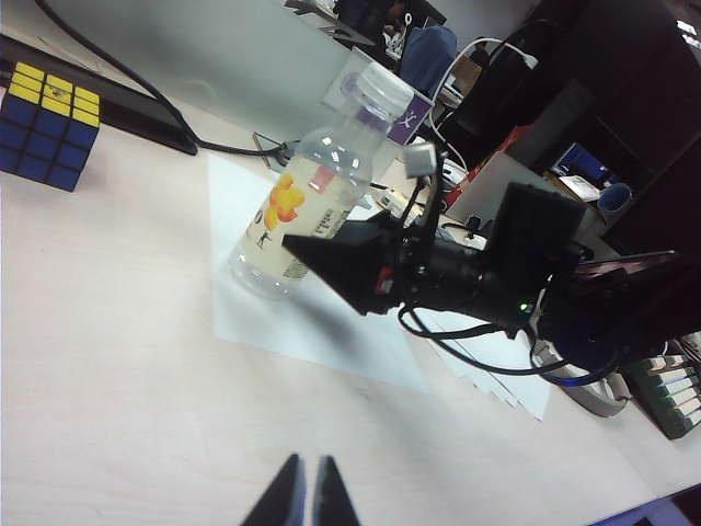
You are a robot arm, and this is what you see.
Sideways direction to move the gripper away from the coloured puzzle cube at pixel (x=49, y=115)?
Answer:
right
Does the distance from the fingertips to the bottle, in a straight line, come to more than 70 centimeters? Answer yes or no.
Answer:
no
